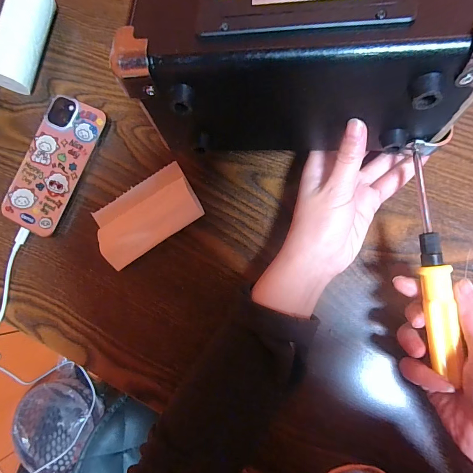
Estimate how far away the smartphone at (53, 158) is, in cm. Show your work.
Edges: (84, 103), (24, 228)
Real span across the line of sight ≈ 14.2 cm
Apparent span = √((84 - 24)² + (228 - 103)²) = 139 px
Focal length ≈ 300 px
Depth = focal length × real span / apparent span = 300 × 14.2 / 139 = 30.6 cm
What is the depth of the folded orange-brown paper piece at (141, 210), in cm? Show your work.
Edges: (98, 247), (191, 187)
Real span across the line of sight ≈ 10.5 cm
Apparent span = √((191 - 98)² + (247 - 187)²) = 111 px
Depth = focal length × real span / apparent span = 300 × 10.5 / 111 = 28.4 cm
